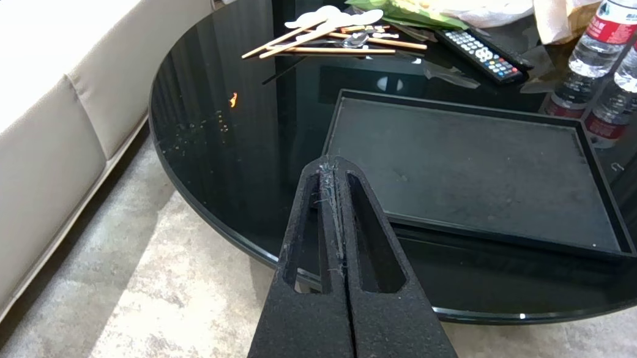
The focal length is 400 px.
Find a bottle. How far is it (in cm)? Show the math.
Location: (624, 7)
Edges: (599, 4), (636, 29)
Apparent span = √((636 - 599)² + (29 - 4)²) = 45 px
Physical span ≈ 6.6 cm
Depth = focal length × physical span / apparent span = 400 × 6.6 / 45 = 58.7 cm
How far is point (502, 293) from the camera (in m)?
0.409
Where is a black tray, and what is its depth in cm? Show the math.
Location: (483, 172)
Edges: (324, 145), (611, 193)
Apparent span = √((611 - 324)² + (193 - 145)²) = 291 px
Physical span ≈ 36.1 cm
Depth = focal length × physical span / apparent span = 400 × 36.1 / 291 = 49.6 cm
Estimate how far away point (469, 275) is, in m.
0.424
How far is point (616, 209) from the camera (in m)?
0.461
